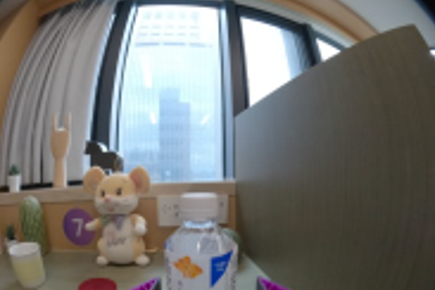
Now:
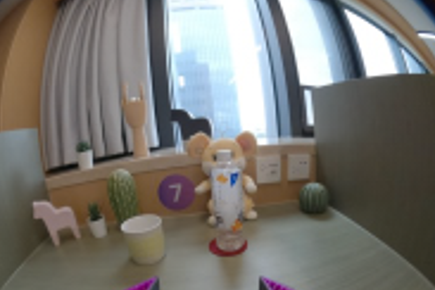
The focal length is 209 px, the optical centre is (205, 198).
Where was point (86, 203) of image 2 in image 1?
[7, 223]
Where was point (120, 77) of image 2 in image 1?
[64, 106]
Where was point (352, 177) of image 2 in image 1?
[267, 221]
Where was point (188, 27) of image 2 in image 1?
[144, 59]
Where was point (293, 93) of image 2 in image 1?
hidden
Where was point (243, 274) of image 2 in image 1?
out of view
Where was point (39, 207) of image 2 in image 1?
out of view
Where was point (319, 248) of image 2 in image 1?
out of view
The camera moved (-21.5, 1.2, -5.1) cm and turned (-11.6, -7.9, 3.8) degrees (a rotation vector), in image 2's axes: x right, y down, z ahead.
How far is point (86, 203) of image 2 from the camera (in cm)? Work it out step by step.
Same point in image 1: (7, 223)
Lens distortion: too large to triangulate
Depth by eye: about 64.9 cm
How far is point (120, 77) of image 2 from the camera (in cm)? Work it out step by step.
Same point in image 1: (64, 106)
Lens distortion: too large to triangulate
Depth by eye: about 80.1 cm
